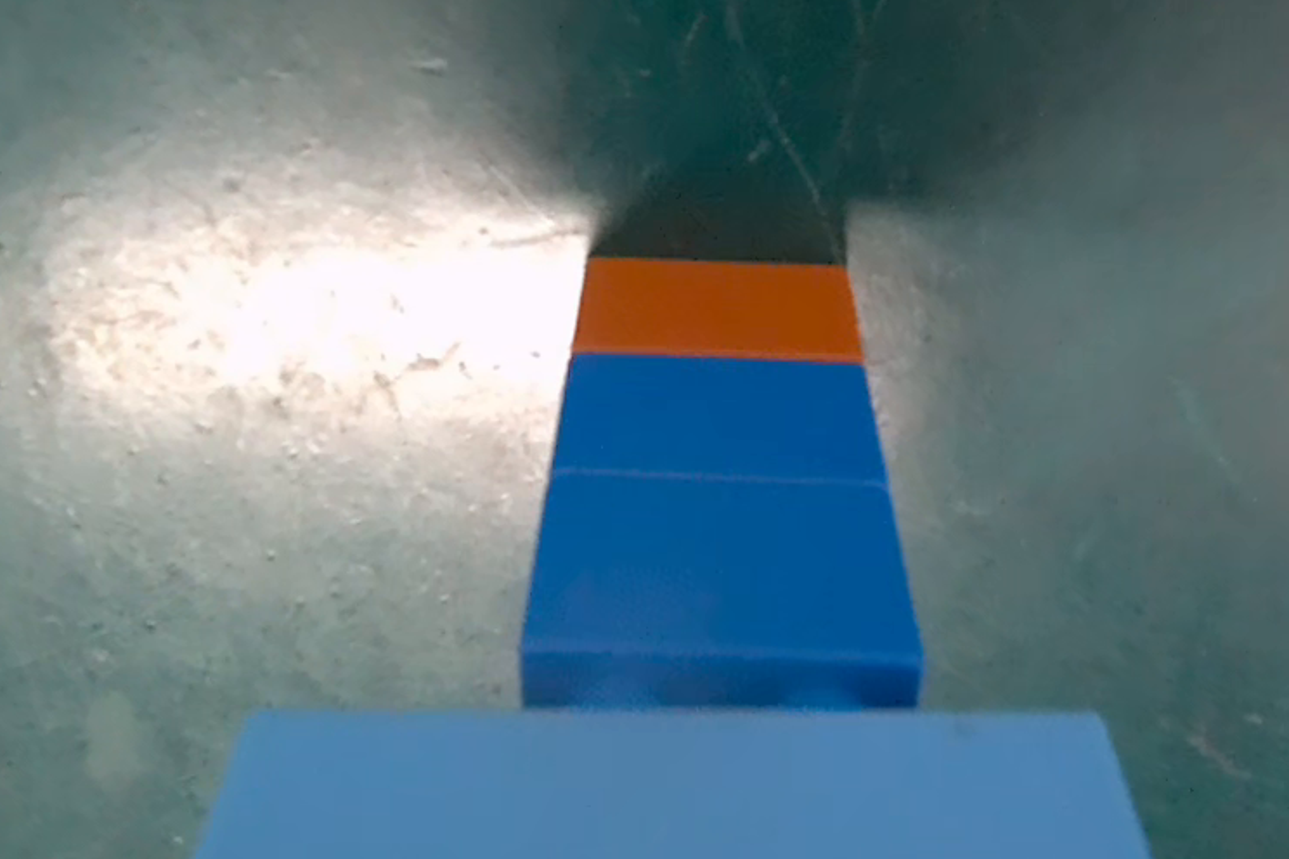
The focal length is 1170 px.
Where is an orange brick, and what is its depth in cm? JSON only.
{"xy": [652, 307], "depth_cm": 13.0}
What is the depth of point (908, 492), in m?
0.155
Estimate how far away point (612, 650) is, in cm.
9.3
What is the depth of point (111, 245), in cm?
14.5
